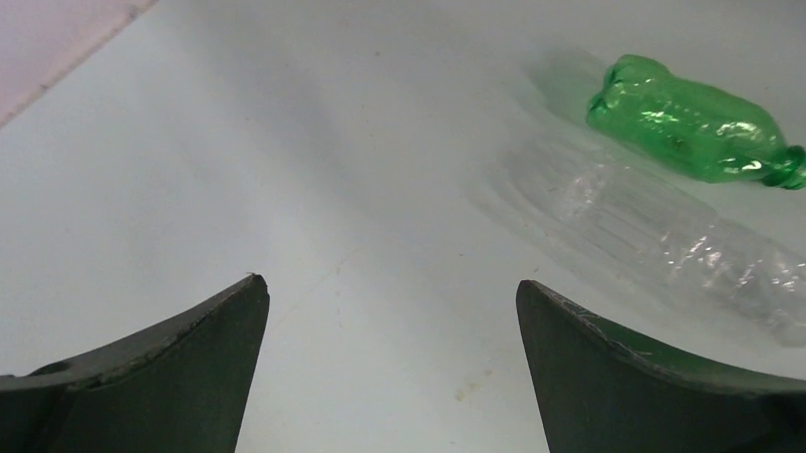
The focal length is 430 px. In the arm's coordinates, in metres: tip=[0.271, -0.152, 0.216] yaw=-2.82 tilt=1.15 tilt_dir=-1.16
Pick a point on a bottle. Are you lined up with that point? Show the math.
Bottle: pixel (695, 126)
Going straight down, the gripper lands at: (439, 324)
Error right in the picture ≈ 0.186 m
Error up in the picture ≈ 0.129 m
Picture right, in the arm's axes = (cos(yaw), sin(yaw)) = (cos(-2.82), sin(-2.82)) = (-0.949, -0.316)
Picture up, in the arm's axes = (-sin(yaw), cos(yaw)) = (0.316, -0.949)
Move = error right × picture right + error up × picture up = 0.186 × (-0.949, -0.316) + 0.129 × (0.316, -0.949) = (-0.136, -0.181) m
Target = tip + move = (0.271, -0.152) + (-0.136, -0.181) = (0.135, -0.333) m
Distance to move = √((-0.136)² + (-0.181)²) = 0.226 m
Lined up (within 0.02 m)? 0.226 ≥ 0.02, so no
